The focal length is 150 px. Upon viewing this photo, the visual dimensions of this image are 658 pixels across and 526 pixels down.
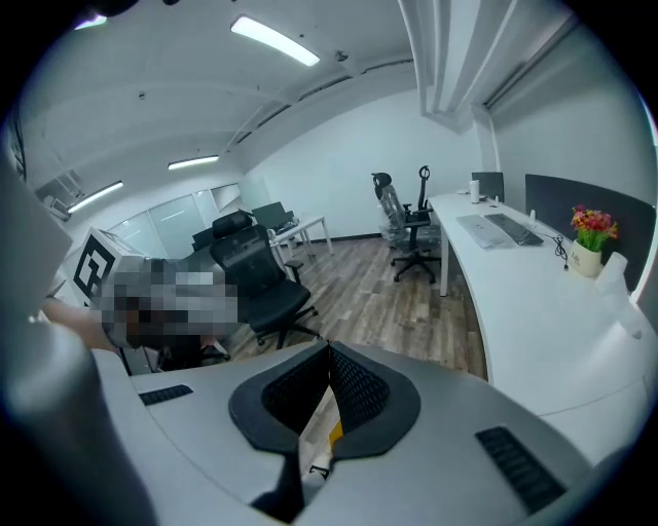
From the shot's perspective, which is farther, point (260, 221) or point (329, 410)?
point (260, 221)

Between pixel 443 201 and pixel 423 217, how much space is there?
1.445ft

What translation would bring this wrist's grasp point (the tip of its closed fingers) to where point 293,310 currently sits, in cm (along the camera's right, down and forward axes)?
(-24.8, 26.3, 94.3)

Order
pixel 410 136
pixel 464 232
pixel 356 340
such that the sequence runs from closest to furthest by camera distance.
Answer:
pixel 464 232, pixel 356 340, pixel 410 136

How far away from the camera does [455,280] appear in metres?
1.346

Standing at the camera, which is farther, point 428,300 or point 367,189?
point 367,189

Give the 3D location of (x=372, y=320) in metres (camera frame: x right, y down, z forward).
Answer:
(0.371, 0.473, 1.288)

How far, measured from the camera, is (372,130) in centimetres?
211.3

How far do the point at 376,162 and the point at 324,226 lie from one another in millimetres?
1465

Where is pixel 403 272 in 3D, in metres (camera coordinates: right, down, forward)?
(0.884, 0.086, 1.770)

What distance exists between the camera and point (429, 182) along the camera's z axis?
2.102m

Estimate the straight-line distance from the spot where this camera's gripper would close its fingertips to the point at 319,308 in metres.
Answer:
1.587

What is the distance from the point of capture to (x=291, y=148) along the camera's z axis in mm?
2901

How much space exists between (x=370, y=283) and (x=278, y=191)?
10.749ft

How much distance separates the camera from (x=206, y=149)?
2.727m

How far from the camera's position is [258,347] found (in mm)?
1314

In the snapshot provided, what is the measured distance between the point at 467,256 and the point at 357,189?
271.3 cm

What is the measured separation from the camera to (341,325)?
4.393ft

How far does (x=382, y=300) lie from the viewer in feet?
4.825

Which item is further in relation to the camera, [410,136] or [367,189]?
[367,189]

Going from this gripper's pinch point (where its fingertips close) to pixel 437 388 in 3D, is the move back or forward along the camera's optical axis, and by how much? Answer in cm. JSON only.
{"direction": "back", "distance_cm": 6.0}

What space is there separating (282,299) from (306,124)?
3396 mm

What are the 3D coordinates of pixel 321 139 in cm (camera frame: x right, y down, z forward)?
(-17.0, -247.3, 255.1)

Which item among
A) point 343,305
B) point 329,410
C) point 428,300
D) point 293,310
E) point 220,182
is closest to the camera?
point 329,410

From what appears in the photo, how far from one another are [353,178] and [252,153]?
295.4cm

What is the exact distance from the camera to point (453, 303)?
3.697 feet

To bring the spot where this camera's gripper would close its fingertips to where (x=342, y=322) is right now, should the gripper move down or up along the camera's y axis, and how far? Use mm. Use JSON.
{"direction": "down", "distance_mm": 461}
